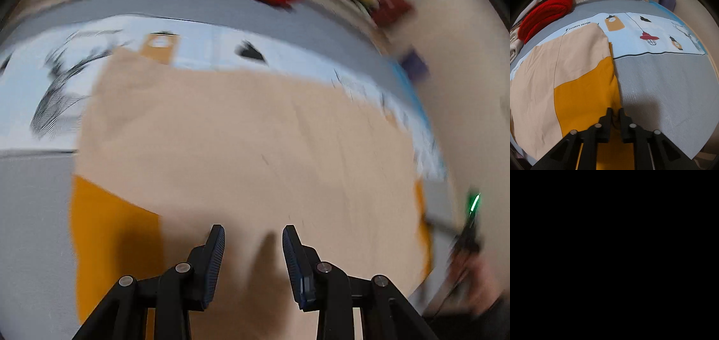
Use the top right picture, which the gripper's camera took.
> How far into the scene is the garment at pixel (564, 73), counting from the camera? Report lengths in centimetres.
The garment at pixel (564, 73) sits about 15.6 centimetres away.
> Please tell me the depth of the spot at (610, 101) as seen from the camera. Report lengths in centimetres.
12.5 centimetres.
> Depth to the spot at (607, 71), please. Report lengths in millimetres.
Close to 143 millimetres.
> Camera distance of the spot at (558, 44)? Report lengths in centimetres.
18.3 centimetres or so.
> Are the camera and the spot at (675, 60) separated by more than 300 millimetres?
Nope
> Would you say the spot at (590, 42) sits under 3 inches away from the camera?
Nope
